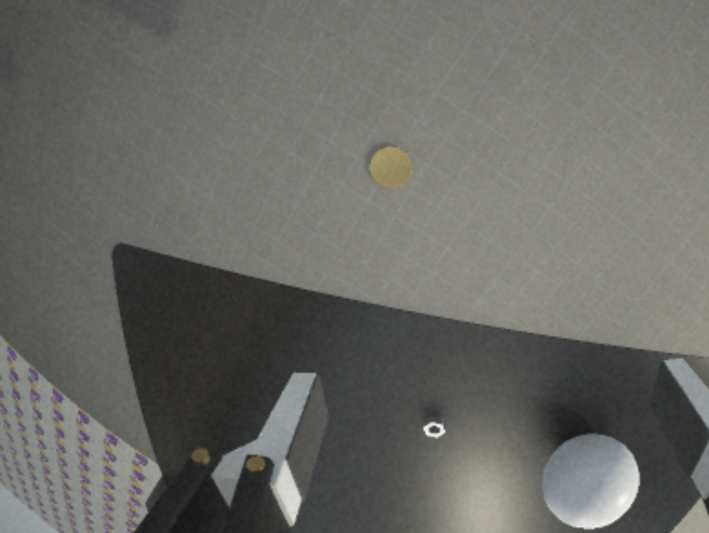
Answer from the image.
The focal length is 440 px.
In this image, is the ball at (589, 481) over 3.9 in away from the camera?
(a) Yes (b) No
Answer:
(a) Yes
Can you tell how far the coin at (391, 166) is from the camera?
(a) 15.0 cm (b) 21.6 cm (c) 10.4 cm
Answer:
(b) 21.6 cm
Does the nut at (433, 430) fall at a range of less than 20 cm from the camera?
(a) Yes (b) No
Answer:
(b) No
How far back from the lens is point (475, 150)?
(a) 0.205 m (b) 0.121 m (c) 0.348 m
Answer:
(a) 0.205 m
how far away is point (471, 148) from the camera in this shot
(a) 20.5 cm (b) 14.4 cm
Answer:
(a) 20.5 cm
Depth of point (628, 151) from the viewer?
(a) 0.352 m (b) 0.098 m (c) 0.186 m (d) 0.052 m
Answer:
(c) 0.186 m
